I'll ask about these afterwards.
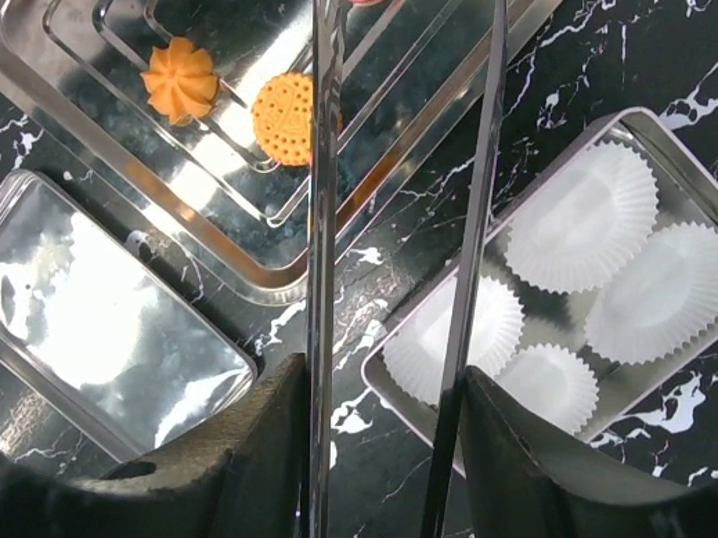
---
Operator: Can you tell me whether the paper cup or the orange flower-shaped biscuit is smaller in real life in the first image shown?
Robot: orange flower-shaped biscuit
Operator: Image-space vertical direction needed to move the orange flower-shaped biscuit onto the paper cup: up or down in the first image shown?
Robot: down
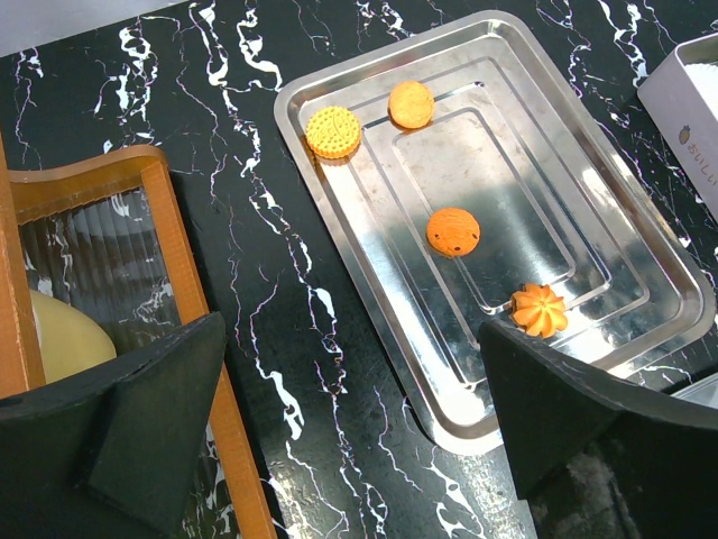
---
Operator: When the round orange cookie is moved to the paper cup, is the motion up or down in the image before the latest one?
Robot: down
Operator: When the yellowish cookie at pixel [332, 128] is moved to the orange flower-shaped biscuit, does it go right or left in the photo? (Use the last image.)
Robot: right
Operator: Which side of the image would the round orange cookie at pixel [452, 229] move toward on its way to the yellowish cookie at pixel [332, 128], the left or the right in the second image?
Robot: left
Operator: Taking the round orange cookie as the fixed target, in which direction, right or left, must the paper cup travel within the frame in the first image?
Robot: left
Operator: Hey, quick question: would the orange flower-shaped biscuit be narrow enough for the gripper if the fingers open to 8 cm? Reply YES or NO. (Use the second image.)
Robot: YES.
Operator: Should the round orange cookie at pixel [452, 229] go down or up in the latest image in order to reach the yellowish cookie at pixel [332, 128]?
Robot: up
